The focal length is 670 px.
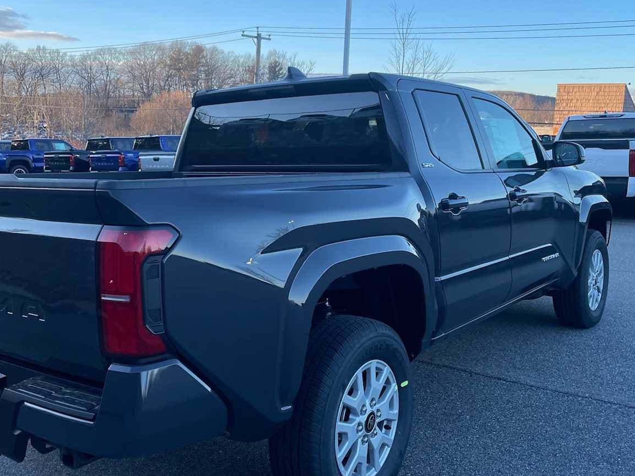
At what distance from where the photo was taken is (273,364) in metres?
2.47

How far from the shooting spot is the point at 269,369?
2455mm

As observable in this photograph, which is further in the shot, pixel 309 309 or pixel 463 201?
pixel 463 201

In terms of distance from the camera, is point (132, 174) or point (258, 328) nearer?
point (258, 328)

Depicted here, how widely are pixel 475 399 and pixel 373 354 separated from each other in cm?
160

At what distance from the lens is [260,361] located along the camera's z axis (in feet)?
7.97

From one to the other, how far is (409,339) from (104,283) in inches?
74.8

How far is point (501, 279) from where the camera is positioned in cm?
424

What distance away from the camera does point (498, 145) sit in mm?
4472

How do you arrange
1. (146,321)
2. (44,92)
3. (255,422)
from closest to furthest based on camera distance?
(146,321) < (255,422) < (44,92)

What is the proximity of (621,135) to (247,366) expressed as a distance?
13.3m

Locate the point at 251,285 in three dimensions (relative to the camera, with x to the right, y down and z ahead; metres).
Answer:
(-0.23, 0.17, 2.36)

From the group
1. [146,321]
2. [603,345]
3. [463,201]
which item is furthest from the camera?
[603,345]

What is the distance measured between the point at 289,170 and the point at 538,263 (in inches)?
77.5

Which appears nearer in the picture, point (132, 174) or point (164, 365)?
point (164, 365)

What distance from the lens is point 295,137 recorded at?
3.94m

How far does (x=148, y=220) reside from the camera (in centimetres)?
206

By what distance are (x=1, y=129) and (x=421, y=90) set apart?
8209 centimetres

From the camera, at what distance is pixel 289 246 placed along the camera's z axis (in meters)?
2.53

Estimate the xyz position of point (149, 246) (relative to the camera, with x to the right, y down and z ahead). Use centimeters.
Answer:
(-52, 3, 206)

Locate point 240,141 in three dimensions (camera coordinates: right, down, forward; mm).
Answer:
(-483, -602, 4155)

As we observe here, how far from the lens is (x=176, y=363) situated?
85.6 inches

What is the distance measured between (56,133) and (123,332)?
7412cm
